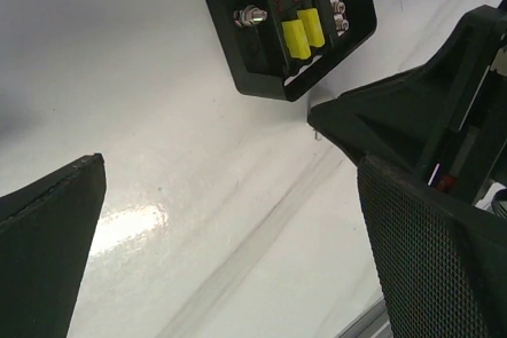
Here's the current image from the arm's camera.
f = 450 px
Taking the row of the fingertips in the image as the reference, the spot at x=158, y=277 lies below it.
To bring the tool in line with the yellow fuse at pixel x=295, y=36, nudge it right.
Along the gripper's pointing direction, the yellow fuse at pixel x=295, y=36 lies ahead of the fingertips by 3.1 in.
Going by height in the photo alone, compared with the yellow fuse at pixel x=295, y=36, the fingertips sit lower.
